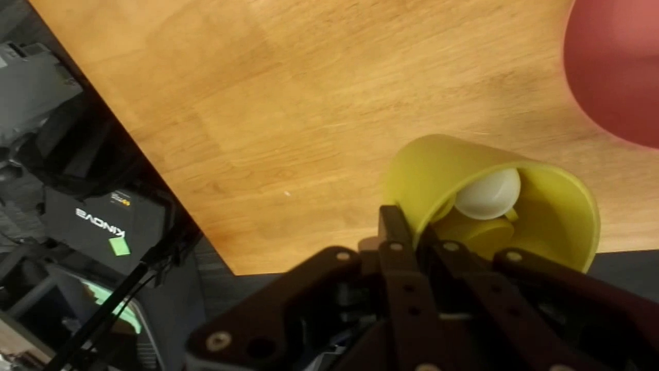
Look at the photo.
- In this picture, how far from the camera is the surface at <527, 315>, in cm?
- 8.8 cm
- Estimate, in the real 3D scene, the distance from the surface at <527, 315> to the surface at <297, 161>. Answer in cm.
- 40.3 cm
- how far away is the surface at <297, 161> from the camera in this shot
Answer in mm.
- 476 mm
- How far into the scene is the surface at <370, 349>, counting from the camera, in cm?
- 8.5 cm
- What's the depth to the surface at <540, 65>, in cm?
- 31.8 cm
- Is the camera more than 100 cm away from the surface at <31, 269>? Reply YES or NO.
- YES
